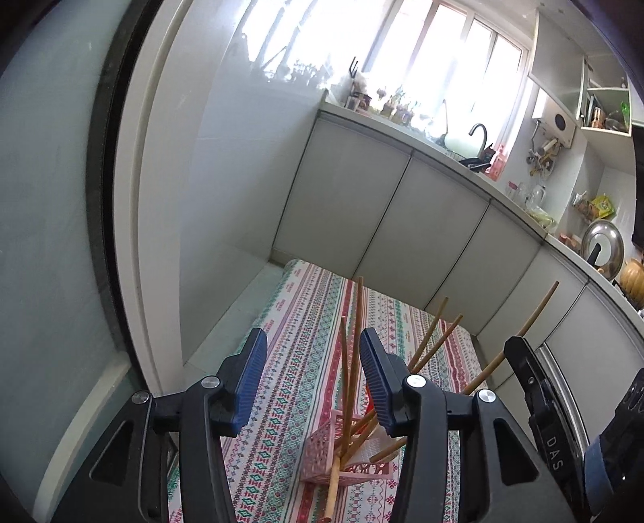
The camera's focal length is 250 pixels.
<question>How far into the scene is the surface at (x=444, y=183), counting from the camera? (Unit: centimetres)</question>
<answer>The camera is 86.2 cm from the surface at (x=444, y=183).</answer>
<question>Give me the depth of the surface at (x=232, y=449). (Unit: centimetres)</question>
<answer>24.2 cm or so.</answer>
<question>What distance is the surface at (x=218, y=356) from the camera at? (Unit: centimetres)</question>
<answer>It's roughly 71.3 cm from the lens.</answer>
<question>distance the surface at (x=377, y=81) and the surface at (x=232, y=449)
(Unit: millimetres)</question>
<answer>Just about 1801 mm.</answer>
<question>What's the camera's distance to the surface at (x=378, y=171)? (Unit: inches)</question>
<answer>Close to 35.6 in.</answer>
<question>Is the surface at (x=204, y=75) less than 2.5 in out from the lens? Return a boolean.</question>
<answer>false</answer>
